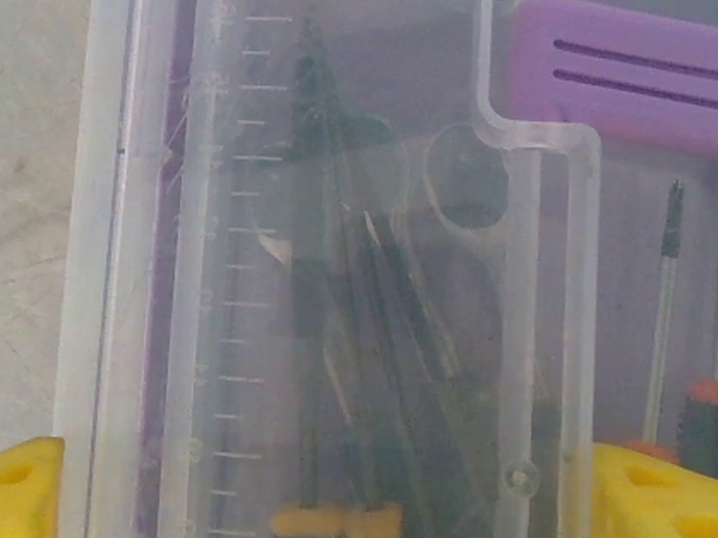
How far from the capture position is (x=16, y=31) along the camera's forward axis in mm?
198

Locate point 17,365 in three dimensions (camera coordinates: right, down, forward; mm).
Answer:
(-103, 29, 198)

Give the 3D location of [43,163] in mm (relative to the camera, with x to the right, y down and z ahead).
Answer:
(-97, -32, 200)

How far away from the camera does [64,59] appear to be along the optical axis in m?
0.201

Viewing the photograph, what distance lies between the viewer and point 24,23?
0.199m

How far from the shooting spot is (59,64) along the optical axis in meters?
0.201

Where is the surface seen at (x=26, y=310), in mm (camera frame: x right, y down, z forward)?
(-101, 13, 198)

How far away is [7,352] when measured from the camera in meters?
0.197

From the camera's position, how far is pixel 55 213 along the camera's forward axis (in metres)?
0.200

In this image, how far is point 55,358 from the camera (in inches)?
7.88

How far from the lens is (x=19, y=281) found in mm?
198

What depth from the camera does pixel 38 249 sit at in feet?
0.654
